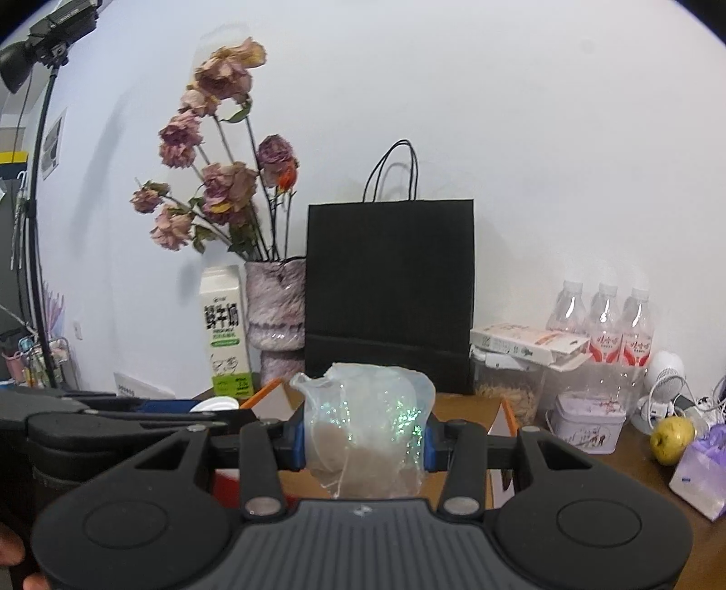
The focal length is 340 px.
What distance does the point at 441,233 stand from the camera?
41.2cm

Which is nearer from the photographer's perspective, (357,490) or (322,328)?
(357,490)

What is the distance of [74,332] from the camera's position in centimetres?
117.3

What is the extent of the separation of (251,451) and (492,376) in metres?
0.426

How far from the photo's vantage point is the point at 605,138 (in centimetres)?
37.7

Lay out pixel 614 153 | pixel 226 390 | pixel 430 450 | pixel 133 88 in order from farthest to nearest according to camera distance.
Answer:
pixel 133 88 → pixel 226 390 → pixel 614 153 → pixel 430 450

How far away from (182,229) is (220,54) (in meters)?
0.282

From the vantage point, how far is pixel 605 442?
0.363 meters

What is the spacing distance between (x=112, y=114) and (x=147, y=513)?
1390 millimetres

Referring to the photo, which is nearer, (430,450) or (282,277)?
(430,450)

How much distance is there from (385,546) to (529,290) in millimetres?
526

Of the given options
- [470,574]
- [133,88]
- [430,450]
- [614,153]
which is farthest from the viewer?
[133,88]

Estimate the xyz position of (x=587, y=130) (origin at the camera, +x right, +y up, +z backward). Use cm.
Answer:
(36.1, 31.9, -38.6)

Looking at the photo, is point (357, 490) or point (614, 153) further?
point (614, 153)

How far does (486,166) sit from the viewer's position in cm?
47.0

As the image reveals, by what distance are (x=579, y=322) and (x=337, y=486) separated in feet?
1.609

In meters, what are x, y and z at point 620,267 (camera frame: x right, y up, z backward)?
(0.413, 0.096, -0.422)

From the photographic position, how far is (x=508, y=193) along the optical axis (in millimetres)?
469

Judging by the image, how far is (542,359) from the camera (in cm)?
37.4

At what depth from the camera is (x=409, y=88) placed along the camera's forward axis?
47.6 cm

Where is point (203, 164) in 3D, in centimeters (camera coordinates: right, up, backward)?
(-37.9, 38.5, -66.6)

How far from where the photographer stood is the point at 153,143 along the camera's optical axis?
72.3 cm

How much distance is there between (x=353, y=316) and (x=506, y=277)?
25.2 centimetres
